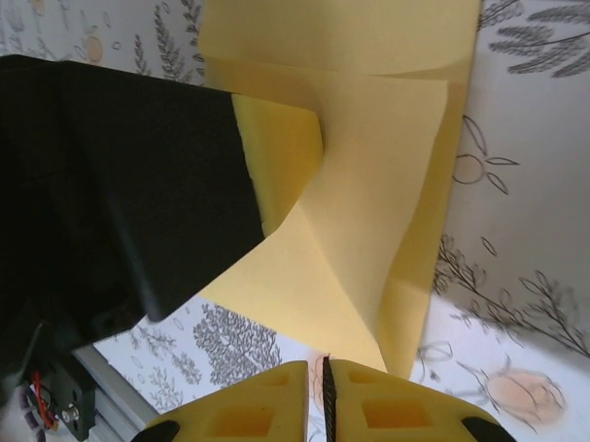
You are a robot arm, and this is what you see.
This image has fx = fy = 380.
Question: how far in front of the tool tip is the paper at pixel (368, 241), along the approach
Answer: 3.9 cm

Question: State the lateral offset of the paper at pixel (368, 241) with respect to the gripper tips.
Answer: right 1.7 cm

